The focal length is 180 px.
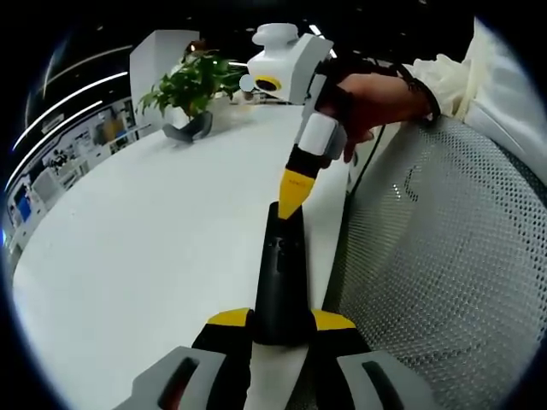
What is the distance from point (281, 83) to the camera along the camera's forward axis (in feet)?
0.434

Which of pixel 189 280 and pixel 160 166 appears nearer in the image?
pixel 189 280

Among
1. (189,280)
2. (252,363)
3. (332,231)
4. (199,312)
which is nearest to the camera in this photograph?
(252,363)

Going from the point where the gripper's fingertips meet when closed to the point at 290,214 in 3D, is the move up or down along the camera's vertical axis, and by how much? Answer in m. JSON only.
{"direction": "up", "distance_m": 0.054}

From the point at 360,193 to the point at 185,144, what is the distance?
1.681ft

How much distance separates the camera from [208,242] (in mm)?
179

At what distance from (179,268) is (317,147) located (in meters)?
0.165

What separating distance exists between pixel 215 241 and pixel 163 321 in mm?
100

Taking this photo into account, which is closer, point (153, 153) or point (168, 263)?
point (168, 263)

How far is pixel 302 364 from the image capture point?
0.091m

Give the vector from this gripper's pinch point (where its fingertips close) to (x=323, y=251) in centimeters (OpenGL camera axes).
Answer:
(4.1, 2.0, -4.0)

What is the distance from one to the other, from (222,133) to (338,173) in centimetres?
42.5

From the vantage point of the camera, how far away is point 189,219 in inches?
8.11

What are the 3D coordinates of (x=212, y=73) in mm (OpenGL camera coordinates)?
(-234, 484, -418)

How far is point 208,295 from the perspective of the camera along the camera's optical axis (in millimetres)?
134

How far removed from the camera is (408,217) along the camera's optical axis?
0.407 ft

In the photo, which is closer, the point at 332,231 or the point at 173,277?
the point at 173,277

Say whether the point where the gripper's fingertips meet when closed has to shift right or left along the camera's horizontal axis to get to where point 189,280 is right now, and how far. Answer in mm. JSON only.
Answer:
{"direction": "left", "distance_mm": 83}

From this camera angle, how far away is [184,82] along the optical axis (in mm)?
390

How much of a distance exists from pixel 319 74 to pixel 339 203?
0.507 ft

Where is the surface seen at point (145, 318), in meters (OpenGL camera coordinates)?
(-0.122, -0.089, -0.108)

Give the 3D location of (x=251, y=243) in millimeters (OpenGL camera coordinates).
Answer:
(-32, -24, -180)

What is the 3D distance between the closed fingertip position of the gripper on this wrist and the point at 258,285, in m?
0.018

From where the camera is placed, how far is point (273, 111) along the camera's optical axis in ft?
2.880

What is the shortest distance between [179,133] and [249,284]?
1.623 ft

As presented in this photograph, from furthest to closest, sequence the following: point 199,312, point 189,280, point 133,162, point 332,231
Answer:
point 133,162, point 332,231, point 189,280, point 199,312

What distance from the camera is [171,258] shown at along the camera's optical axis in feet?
0.528
